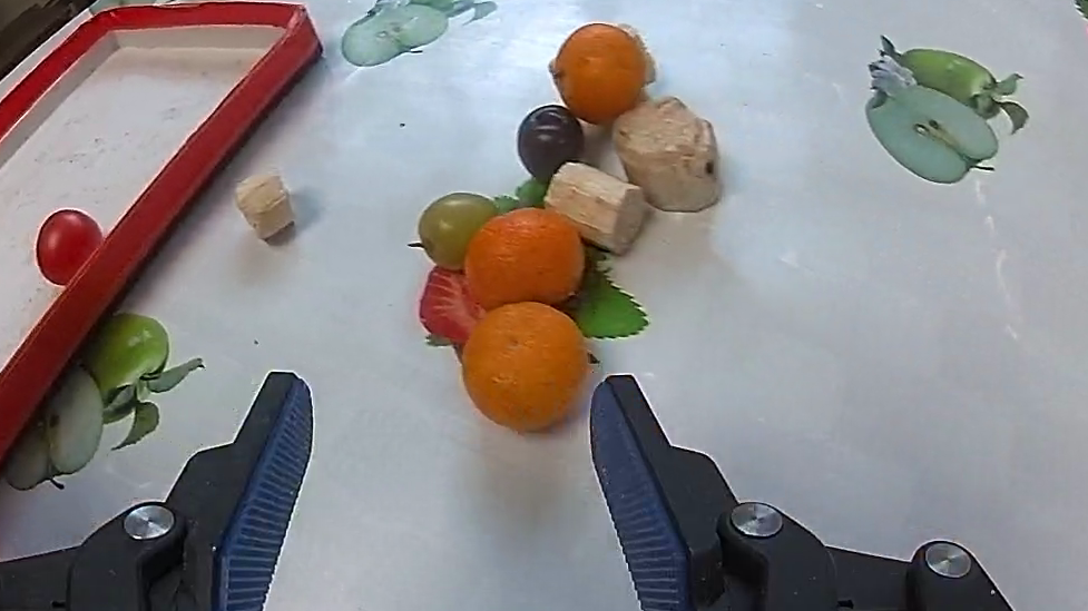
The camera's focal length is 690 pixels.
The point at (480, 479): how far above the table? around 0.0 cm
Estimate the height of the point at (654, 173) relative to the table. around 1.9 cm
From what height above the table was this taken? around 18.2 cm
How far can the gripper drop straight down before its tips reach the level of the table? around 6.5 cm
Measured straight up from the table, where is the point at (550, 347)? around 2.7 cm
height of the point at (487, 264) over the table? around 2.6 cm
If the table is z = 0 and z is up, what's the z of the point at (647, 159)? around 2.3 cm
